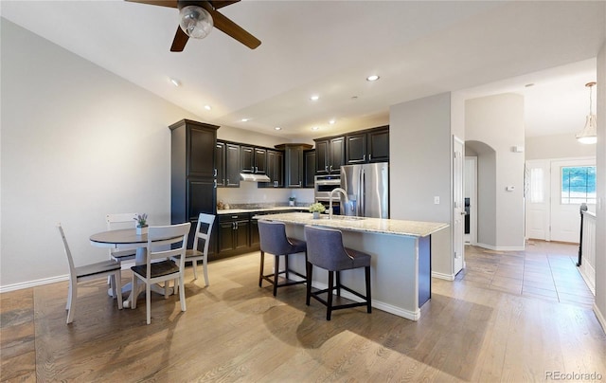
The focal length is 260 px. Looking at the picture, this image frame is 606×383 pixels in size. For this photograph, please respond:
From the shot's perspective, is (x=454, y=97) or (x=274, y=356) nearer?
(x=274, y=356)

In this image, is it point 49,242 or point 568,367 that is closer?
point 568,367

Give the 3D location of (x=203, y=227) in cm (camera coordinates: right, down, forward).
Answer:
(-183, 67, 473)

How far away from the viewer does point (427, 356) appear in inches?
79.4

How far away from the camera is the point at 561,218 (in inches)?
249

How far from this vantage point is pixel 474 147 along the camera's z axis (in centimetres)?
564

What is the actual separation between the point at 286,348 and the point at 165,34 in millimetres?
3635

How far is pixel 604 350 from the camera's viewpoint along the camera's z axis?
2100 millimetres

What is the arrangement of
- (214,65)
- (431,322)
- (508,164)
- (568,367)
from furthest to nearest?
(508,164) > (214,65) > (431,322) > (568,367)

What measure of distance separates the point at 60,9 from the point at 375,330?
5.01 m

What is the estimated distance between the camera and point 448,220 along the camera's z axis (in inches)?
147

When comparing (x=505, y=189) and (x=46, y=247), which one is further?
(x=505, y=189)

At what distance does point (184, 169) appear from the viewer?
14.7 feet

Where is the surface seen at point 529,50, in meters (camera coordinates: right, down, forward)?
(2.28, -1.42, 2.60)

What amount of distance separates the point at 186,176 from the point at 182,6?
2999 millimetres

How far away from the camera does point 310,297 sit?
119 inches

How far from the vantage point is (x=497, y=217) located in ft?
17.9

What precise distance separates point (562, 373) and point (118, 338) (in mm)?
3525

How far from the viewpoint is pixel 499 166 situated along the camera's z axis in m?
5.43

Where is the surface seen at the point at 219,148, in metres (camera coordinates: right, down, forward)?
(-1.70, -0.88, 5.25)

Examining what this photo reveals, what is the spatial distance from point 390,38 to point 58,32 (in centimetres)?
430

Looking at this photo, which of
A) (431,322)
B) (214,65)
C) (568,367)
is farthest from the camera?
(214,65)

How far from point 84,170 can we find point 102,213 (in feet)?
2.34
